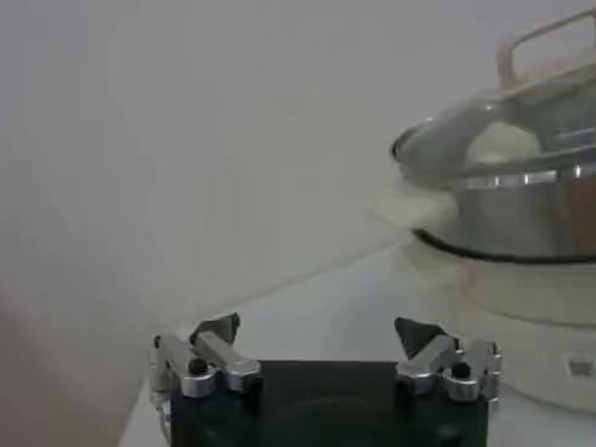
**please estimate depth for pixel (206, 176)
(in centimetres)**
Pixel (206, 176) sits about 64.5 centimetres away.

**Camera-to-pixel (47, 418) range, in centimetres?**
It's roughly 77.3 centimetres from the lens.

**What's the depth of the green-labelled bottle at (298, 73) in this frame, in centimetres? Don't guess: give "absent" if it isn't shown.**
absent

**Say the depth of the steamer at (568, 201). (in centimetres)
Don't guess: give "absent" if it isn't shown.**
Maybe 22.8 centimetres.

